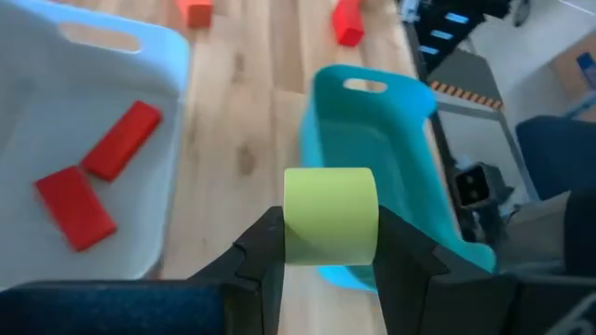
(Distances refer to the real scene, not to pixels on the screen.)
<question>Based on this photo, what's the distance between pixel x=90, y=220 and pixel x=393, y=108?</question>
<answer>304 mm</answer>
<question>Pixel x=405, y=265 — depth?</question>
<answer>71 mm</answer>
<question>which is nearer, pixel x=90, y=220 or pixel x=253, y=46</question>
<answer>Pixel x=90, y=220</answer>
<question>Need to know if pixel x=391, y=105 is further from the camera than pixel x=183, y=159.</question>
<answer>Yes</answer>
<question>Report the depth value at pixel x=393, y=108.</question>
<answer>339 mm</answer>
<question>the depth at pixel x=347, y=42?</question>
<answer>423 mm</answer>
